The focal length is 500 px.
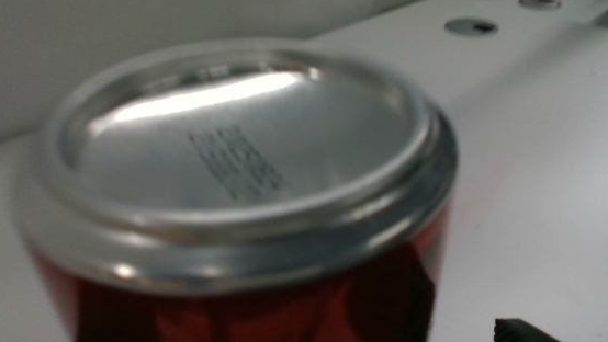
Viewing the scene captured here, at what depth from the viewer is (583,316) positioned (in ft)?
0.607

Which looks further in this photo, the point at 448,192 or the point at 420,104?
the point at 420,104

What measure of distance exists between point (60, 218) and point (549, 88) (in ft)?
1.040

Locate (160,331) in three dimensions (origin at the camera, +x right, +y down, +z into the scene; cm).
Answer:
(-5.5, 6.2, 19.4)

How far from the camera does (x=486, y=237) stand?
0.223 meters

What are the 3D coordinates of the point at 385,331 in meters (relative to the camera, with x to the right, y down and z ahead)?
(0.032, 0.063, 0.194)

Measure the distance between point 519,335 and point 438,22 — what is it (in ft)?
1.395

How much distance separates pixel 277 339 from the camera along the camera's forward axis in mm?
192

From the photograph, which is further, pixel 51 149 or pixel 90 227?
pixel 51 149

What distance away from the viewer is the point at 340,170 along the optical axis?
27.4 centimetres

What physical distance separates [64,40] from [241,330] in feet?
0.767

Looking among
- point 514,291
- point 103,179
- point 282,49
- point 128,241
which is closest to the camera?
point 514,291

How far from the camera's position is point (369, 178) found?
0.846 feet

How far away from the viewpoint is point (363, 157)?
0.282 m

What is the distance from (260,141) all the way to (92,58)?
0.449 feet

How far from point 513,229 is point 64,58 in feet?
0.948

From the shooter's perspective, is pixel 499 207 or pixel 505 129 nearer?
pixel 499 207

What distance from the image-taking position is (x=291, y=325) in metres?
0.199

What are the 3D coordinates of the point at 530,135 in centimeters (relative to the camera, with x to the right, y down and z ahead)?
(13.4, -2.1, 28.9)

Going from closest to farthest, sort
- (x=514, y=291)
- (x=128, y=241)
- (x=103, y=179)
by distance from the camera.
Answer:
(x=514, y=291) < (x=128, y=241) < (x=103, y=179)

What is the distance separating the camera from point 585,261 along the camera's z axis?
0.205 meters

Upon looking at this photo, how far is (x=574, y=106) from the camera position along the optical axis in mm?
317

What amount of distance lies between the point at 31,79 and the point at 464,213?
10.68 inches
